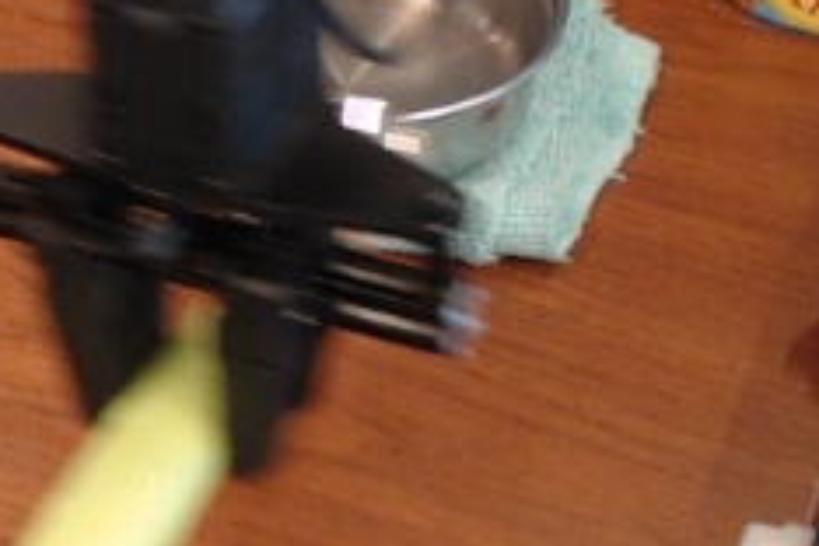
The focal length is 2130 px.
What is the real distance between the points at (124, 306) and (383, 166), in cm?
6.3
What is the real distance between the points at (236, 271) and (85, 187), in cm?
3.3
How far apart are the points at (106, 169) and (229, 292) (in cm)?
3.0
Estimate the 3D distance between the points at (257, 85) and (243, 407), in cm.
6.2
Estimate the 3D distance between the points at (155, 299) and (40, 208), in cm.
3.8
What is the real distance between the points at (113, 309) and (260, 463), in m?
0.040
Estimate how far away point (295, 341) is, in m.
0.377
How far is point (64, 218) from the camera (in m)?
0.387
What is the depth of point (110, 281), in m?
0.394
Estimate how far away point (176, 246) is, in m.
0.386
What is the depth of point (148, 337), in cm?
41.8
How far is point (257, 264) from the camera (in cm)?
37.3
